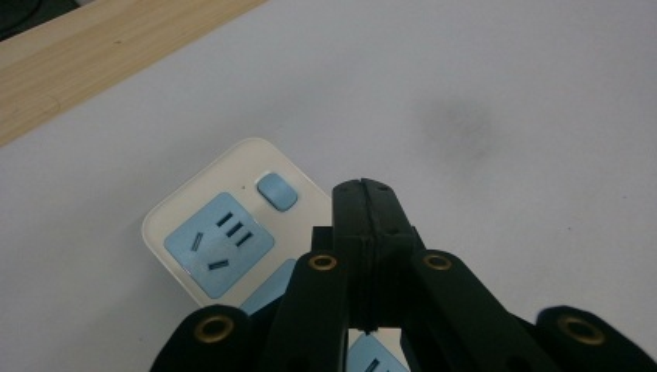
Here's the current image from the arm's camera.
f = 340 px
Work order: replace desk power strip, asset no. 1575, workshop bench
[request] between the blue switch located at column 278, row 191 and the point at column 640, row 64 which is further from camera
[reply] Comparing how far the blue switch located at column 278, row 191 and the point at column 640, row 64 are from the camera, the farther is the point at column 640, row 64.
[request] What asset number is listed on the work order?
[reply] Asset no. 1575
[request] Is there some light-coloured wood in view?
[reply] Yes, a strip of light wood runs across the upper left corner.
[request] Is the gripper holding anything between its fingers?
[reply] No, its fingers look closed with nothing visible between them.
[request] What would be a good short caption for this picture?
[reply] Robot gripper above a power strip
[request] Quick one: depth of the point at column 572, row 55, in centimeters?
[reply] The camera is separated from the point at column 572, row 55 by 25.1 cm.
